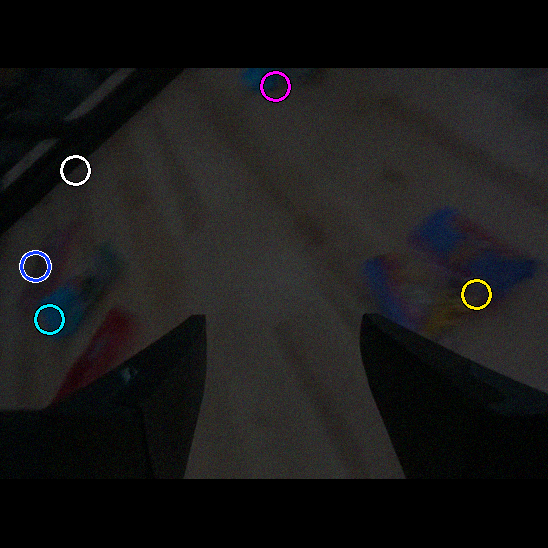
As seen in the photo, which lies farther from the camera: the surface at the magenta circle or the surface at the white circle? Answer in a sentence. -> That's the surface at the white circle.
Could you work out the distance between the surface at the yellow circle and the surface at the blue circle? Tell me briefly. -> Looks like 0.467 meters.
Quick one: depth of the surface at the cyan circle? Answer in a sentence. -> It's roughly 0.362 meters from the lens.
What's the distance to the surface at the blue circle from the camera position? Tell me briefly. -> Around 0.441 meters.
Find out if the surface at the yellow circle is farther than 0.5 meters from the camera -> No
